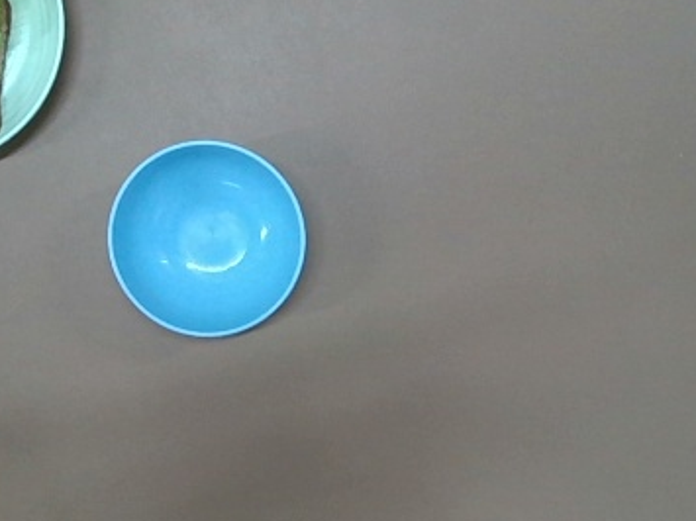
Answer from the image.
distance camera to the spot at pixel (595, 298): 23.9 in
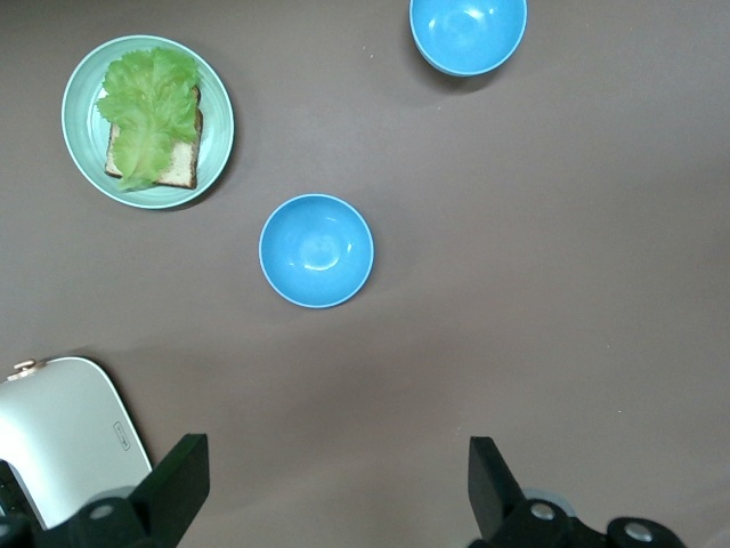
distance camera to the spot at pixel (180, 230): 22.2 in
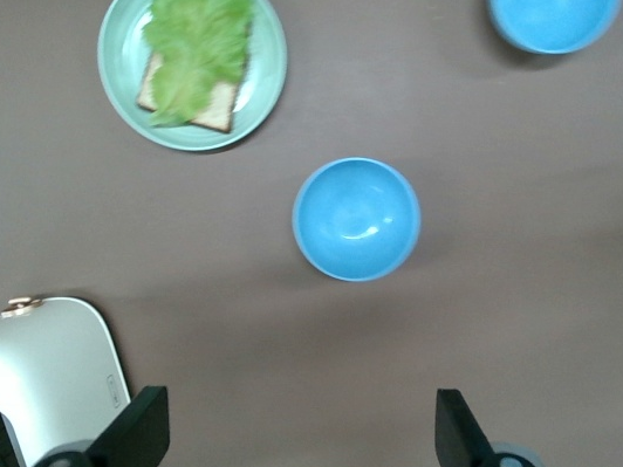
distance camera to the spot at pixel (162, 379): 22.5 in
